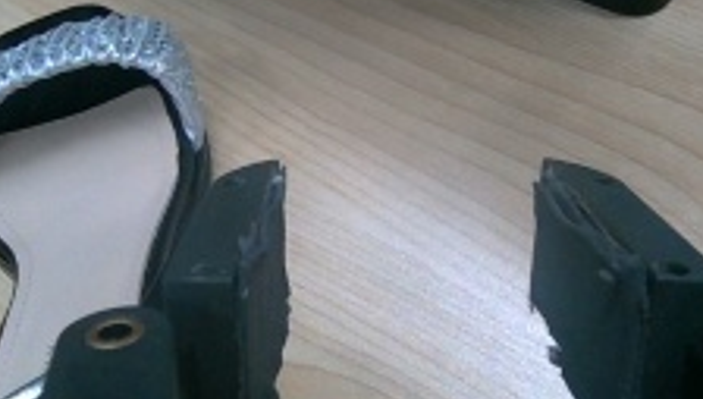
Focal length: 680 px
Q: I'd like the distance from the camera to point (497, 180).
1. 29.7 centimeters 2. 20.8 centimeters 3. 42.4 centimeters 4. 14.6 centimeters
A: 2.
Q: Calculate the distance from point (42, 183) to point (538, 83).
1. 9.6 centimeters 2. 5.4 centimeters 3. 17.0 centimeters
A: 3.
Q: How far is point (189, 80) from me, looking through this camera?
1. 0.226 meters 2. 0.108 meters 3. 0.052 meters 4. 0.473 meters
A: 1.
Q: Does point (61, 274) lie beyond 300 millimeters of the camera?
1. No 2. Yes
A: 1.
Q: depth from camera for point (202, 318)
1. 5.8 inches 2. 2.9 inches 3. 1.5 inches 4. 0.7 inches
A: 2.
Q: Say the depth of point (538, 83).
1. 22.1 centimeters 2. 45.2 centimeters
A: 1.
